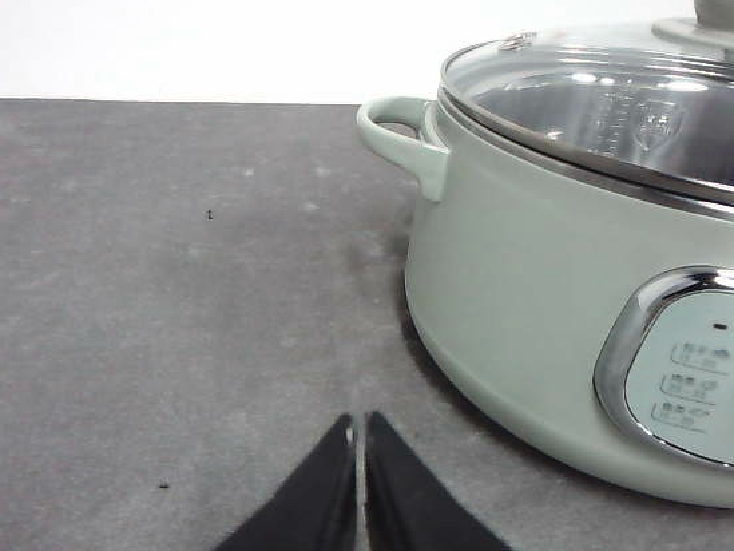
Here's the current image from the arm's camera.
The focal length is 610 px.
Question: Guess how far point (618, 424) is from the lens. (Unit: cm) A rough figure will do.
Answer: That's 22 cm.

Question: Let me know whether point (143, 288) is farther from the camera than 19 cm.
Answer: yep

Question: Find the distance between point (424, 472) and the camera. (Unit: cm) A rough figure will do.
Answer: Roughly 8 cm from the viewpoint.

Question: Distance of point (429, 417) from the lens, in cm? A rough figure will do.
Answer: Roughly 29 cm.

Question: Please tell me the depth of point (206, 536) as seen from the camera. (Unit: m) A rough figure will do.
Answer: It's roughly 0.23 m from the lens.

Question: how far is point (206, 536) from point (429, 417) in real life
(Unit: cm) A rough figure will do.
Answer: Around 11 cm.

